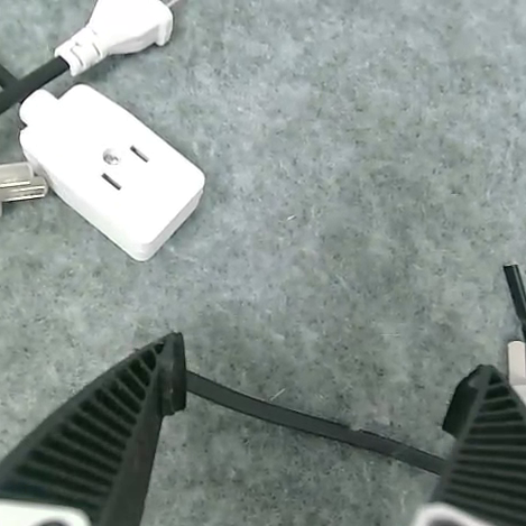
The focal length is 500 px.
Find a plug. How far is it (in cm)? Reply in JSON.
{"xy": [111, 168], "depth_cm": 14.7}
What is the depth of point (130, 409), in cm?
10.3
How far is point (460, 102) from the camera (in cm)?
20.7
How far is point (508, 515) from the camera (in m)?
0.077
